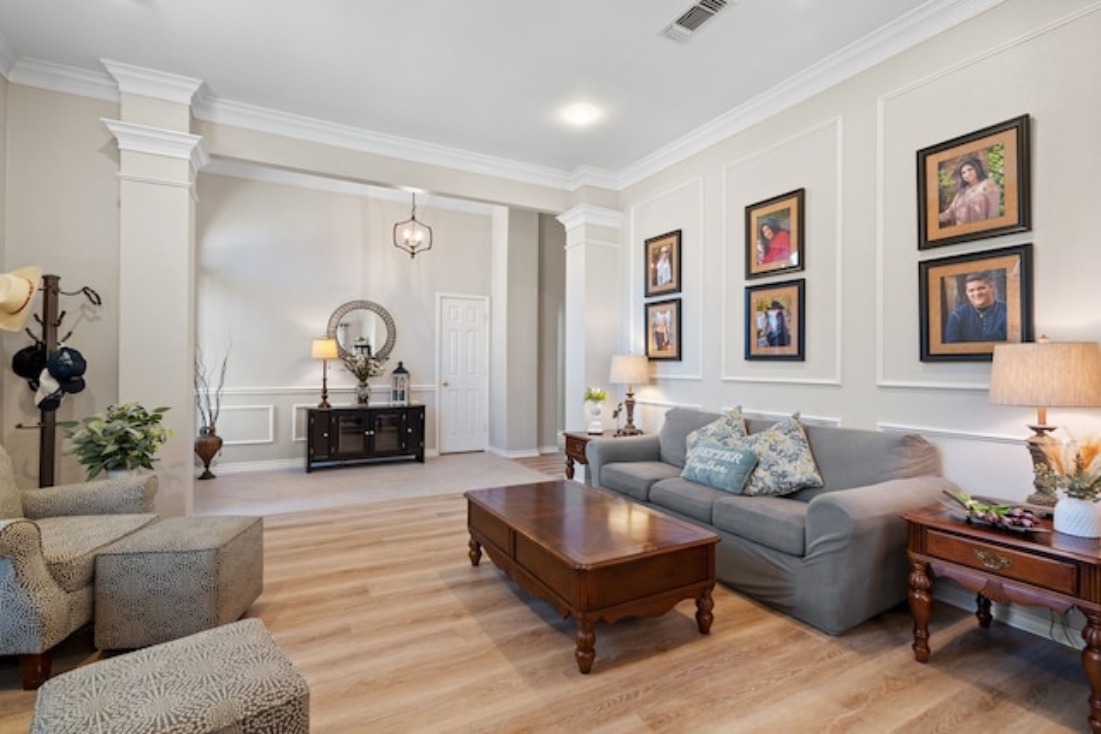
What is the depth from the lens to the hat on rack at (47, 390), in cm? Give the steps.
Edges: (45, 368), (36, 406)
Actual size across the view ≈ 23.3 cm
Size in pixels = √((45 − 36)² + (406 − 368)²) = 39 px
Focal length ≈ 540 px
Depth = focal length × actual size / size in pixels = 540 × 23.3 / 39 = 322.6 cm
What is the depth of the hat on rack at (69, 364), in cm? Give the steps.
Edges: (47, 363), (86, 363)
Actual size across the view ≈ 23.8 cm
Size in pixels = 86 − 47 = 39 px
Depth = focal length × actual size / size in pixels = 540 × 23.8 / 39 = 329.5 cm
